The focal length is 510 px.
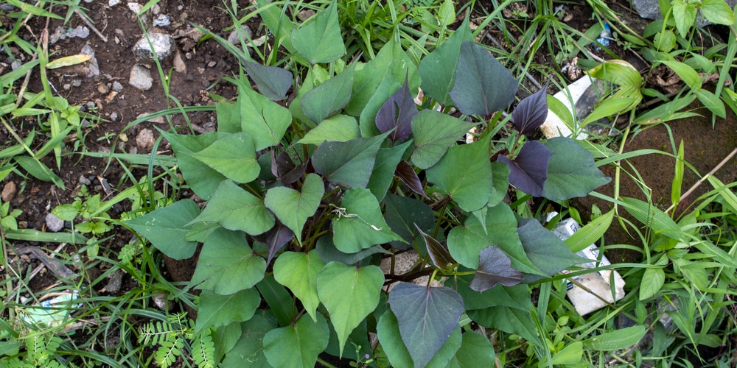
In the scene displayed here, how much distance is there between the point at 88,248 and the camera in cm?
191

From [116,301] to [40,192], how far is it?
0.55 meters

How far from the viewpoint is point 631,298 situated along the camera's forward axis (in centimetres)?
207

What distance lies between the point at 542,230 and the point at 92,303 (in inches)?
63.5

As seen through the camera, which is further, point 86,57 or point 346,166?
point 86,57

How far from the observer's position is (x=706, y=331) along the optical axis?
2.07 metres

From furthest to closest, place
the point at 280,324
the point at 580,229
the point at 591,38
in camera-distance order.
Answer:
the point at 591,38
the point at 580,229
the point at 280,324

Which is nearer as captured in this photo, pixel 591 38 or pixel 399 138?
pixel 399 138

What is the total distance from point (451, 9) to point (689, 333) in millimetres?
1605

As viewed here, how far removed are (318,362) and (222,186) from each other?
840mm

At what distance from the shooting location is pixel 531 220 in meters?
1.49

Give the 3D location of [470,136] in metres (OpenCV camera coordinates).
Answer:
(0.43, -0.20, 2.15)

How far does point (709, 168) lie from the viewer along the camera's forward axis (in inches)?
88.6

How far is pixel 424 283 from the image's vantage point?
1976 mm

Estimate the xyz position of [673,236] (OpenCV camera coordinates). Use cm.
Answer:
(119, 21, 198)

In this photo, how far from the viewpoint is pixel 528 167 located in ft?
4.77

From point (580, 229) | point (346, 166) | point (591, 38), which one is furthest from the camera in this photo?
point (591, 38)

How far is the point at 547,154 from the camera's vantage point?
1388 millimetres

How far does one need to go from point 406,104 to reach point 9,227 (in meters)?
1.56

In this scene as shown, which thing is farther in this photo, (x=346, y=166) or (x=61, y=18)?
(x=61, y=18)

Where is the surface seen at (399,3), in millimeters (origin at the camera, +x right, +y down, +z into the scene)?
(131, -774, 2172)

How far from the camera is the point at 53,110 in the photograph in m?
2.04

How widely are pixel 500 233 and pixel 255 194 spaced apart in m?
0.74
